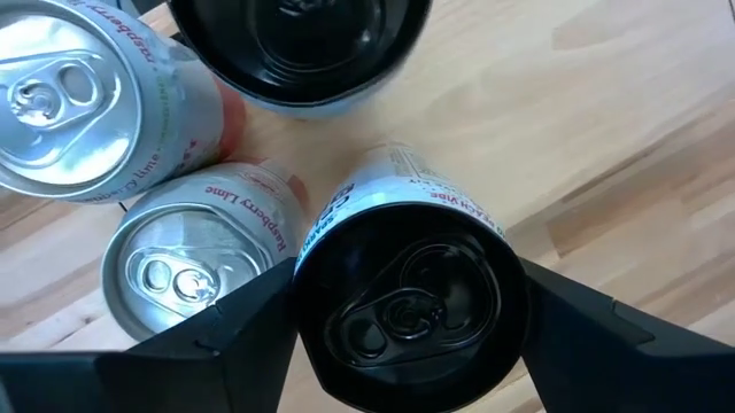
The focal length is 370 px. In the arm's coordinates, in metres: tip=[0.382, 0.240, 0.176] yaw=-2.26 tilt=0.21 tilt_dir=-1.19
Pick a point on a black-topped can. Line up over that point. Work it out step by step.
Black-topped can: at (404, 304)
Where the gripper would land: (404, 274)
Offset right in the picture ≈ -0.005 m
Offset up in the picture ≈ 0.001 m
Picture right, in the arm's axes = (cos(yaw), sin(yaw)) = (cos(-2.26), sin(-2.26)) = (-0.636, -0.772)
Picture up, in the arm's axes = (-sin(yaw), cos(yaw)) = (0.772, -0.636)
Move = offset right · picture right + offset up · picture up = -0.005 · (-0.636, -0.772) + 0.001 · (0.772, -0.636) = (0.004, 0.003) m
Goal = tip + move = (0.382, 0.240) + (0.004, 0.003) = (0.386, 0.243) m
Length of the move = √(0.004² + 0.003²) = 0.005 m
Lined up already (within 0.02 m)? 0.005 < 0.02, so yes
